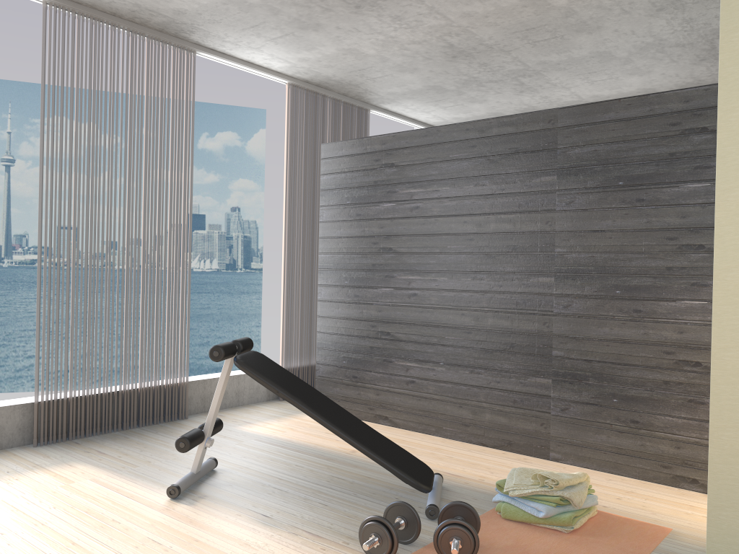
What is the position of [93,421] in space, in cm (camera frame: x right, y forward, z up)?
(-182, 422, -96)

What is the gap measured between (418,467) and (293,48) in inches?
125

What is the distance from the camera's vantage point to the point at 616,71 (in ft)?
16.7

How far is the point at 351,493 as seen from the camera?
322cm

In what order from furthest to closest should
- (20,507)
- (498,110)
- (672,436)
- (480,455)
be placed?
(498,110)
(480,455)
(672,436)
(20,507)

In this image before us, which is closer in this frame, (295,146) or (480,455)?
(480,455)

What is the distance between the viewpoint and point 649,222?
3536mm

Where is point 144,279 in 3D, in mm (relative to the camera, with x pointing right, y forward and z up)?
(-1565, 4456, -18)

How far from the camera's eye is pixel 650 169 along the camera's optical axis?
3534mm

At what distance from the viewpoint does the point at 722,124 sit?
2.53 meters

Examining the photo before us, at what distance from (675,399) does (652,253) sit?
2.62 ft

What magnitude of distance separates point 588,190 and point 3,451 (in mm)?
3788

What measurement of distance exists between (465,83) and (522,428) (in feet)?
9.88

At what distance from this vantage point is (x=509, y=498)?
297 centimetres

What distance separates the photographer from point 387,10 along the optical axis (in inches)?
158

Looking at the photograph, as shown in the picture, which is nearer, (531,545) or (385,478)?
(531,545)

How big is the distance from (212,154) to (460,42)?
1200 inches

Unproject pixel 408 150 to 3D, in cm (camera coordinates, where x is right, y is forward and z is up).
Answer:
(28, 459, 91)

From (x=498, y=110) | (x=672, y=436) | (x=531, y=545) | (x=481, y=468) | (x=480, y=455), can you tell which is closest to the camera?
(x=531, y=545)

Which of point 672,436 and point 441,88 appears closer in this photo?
point 672,436

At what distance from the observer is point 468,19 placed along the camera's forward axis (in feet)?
13.5

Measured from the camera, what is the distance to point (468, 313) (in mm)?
4254

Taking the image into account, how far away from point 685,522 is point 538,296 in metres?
1.48
